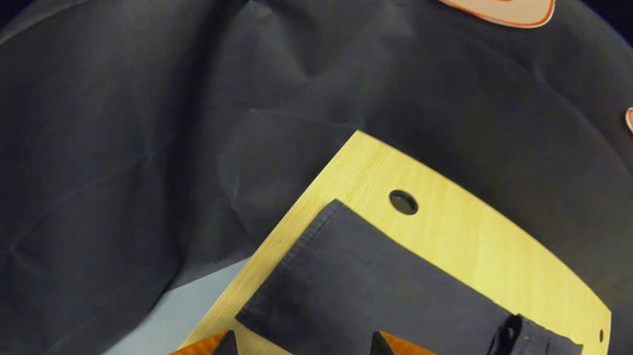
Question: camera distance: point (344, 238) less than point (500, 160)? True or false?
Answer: true

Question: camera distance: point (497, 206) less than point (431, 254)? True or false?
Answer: false

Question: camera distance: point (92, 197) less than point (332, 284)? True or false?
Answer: false

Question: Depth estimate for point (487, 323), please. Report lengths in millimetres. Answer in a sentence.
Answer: In this image, the depth of point (487, 323) is roughly 263 millimeters.

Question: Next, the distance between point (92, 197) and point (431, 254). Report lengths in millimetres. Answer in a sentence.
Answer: The actual distance between point (92, 197) and point (431, 254) is close to 605 millimeters.

